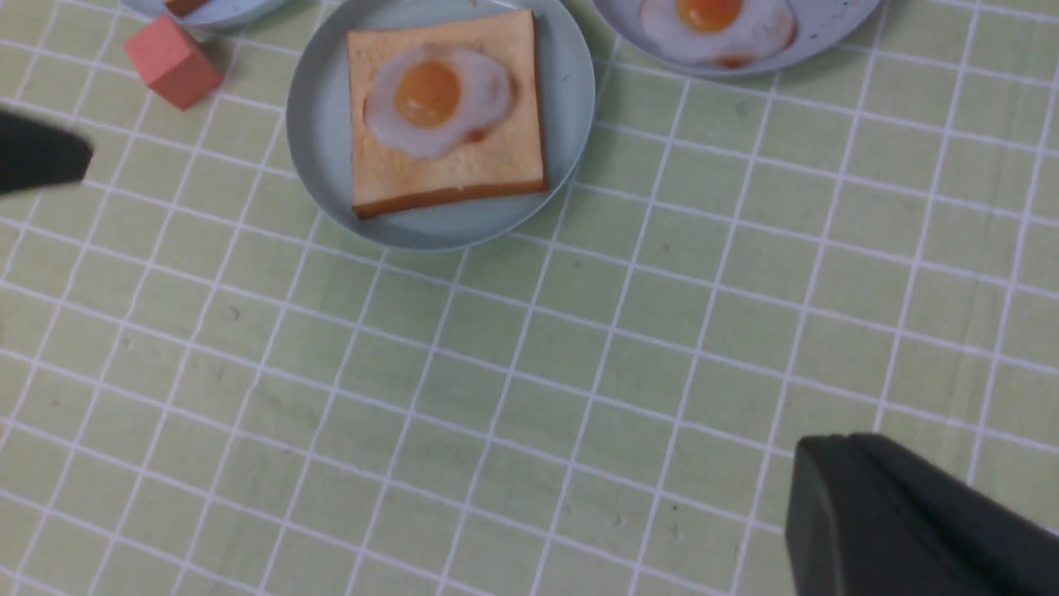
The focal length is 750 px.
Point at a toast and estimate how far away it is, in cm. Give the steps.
Pixel: (494, 164)
Opposite edges: (353, 125), (540, 101)
Size in the image = sqrt((540 - 353)^2 + (125 - 101)^2) = 189 px
True size: about 11.2 cm
Depth = focal length * true size / size in the image = 750 * 11.2 / 189 = 44.4 cm
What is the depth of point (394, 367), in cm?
43.1
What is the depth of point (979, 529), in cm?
8.5
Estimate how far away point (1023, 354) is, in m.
0.39
